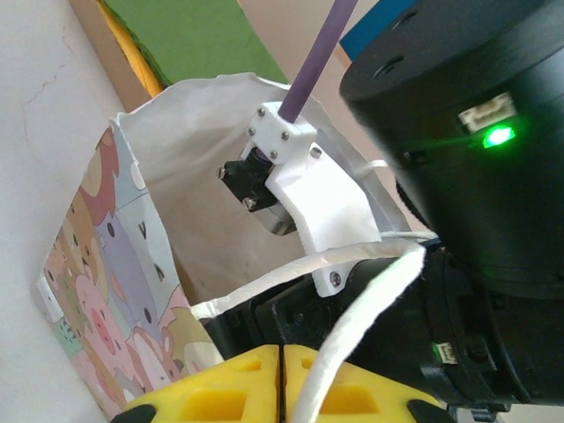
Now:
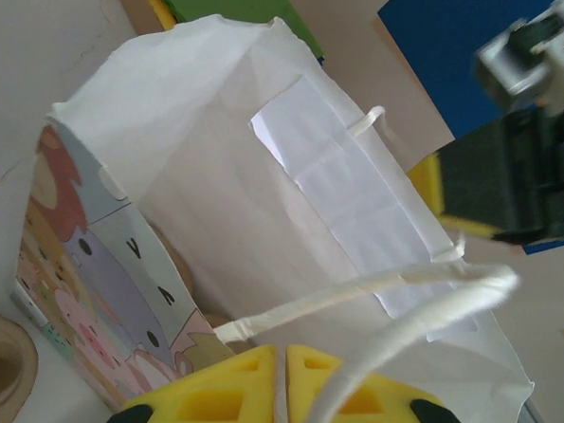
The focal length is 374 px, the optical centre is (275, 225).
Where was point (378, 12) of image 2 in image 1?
[340, 41]
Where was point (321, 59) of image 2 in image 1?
hidden
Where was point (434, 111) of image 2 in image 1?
hidden
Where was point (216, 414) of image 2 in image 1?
on the gripper
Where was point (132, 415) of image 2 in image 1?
on the gripper
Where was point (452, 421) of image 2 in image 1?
on the gripper
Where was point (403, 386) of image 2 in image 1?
on the gripper
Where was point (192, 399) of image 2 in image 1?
on the gripper
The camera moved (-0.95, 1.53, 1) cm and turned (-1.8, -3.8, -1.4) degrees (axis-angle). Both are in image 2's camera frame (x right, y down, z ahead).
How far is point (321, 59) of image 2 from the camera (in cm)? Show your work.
In image 1: hidden, so can't triangulate
Depth by eye ≈ 51.9 cm
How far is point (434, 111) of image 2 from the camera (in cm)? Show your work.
In image 1: hidden, so can't triangulate
Depth by eye ≈ 54.0 cm
